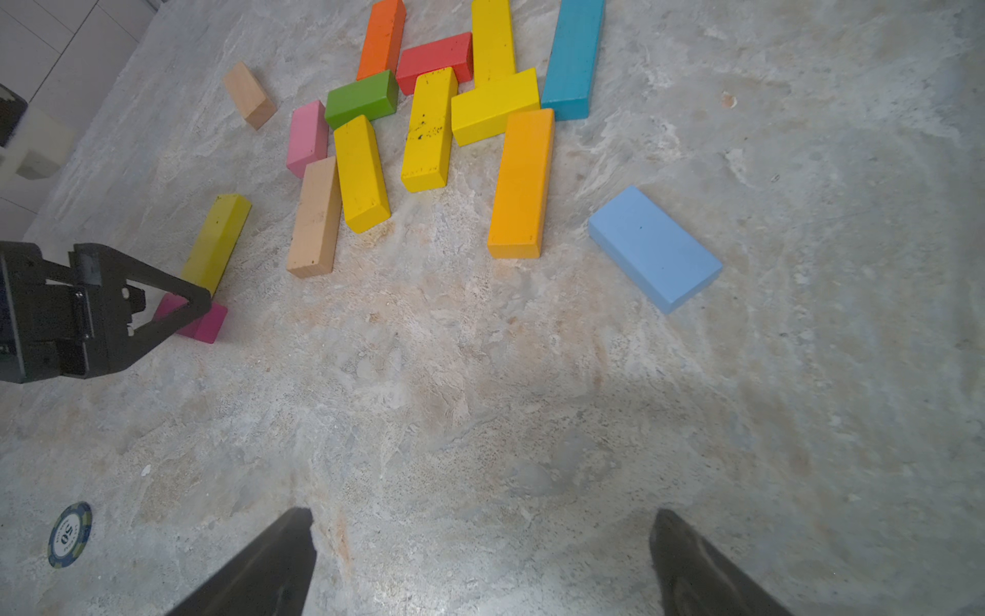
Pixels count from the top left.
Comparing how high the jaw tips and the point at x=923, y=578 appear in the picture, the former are higher.
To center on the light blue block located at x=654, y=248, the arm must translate right.
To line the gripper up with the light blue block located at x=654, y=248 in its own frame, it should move 86 millimeters right and 43 millimeters up.
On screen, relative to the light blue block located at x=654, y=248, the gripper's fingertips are lower.
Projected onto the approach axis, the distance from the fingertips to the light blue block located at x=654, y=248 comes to 106 millimeters.
